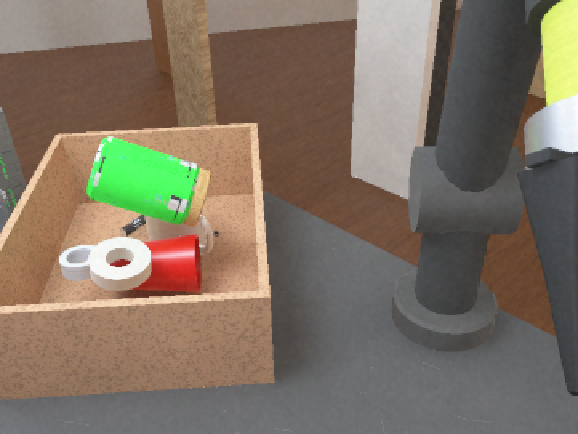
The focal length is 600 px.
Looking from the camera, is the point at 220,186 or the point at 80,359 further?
the point at 220,186

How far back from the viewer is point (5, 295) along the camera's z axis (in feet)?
2.142

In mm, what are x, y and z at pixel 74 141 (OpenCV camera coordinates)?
(-320, -112, 892)

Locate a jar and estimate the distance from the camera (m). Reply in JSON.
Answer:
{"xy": [148, 181], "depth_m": 0.686}

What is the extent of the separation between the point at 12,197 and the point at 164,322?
0.441 meters

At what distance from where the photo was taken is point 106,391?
2.067 feet

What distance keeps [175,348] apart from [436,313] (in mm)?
289

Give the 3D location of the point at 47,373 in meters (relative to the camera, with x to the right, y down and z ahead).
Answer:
(-0.249, 0.162, 0.609)

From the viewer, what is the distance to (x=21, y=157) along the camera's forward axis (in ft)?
8.649

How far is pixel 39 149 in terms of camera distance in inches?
106.24

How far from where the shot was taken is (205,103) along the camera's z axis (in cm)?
220.7

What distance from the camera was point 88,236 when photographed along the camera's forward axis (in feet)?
2.866

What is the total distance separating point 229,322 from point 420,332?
220 mm

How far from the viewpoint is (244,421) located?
59.9 cm

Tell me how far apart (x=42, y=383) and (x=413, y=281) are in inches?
16.97

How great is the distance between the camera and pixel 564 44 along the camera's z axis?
29.6 centimetres
